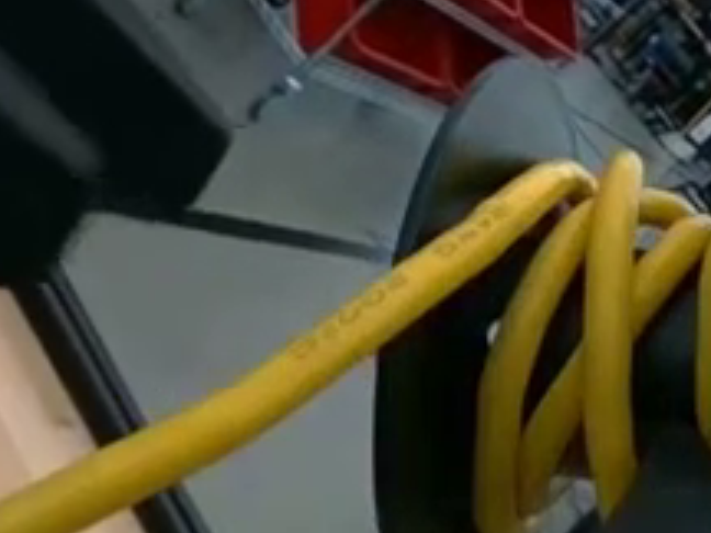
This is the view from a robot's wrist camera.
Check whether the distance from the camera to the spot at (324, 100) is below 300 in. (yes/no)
Yes
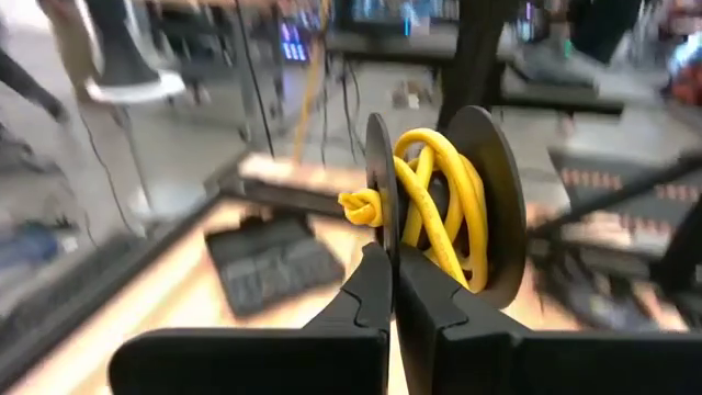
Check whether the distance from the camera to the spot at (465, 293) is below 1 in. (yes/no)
No
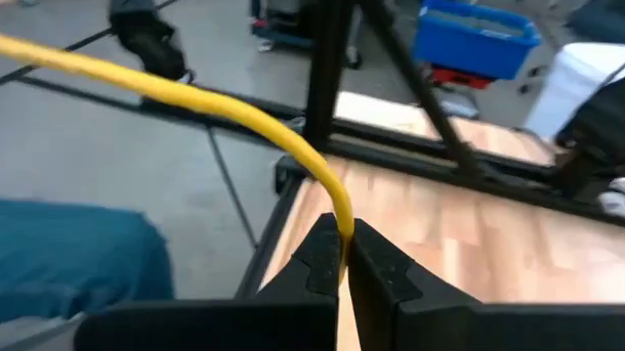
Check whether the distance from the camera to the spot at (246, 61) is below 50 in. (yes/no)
No
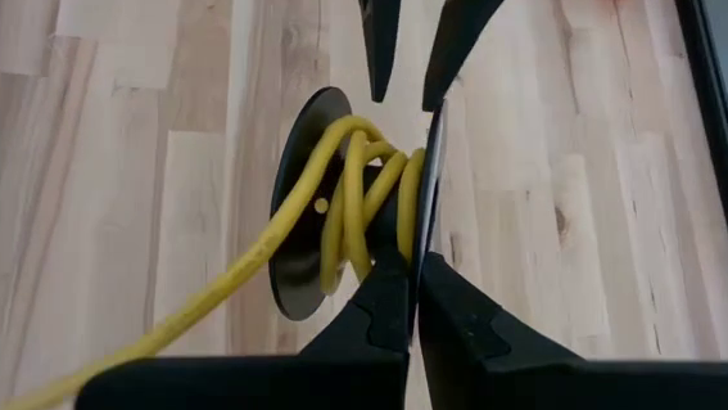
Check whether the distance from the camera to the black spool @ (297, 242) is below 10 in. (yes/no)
Yes
